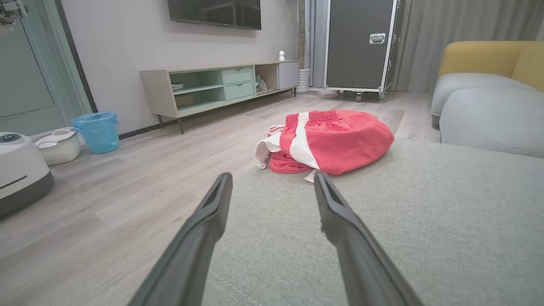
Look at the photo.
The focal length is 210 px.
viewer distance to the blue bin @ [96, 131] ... 1.37 meters
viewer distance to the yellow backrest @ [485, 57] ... 1.97 meters
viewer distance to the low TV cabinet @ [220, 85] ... 1.97 meters
